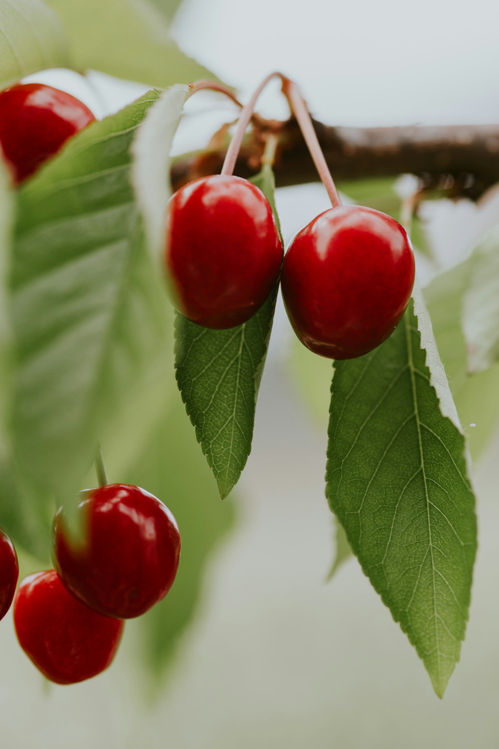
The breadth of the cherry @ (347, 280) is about 2.2 centimeters.
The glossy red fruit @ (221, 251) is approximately 1.9 centimeters in width.
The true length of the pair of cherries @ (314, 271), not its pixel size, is 4.2 centimeters.
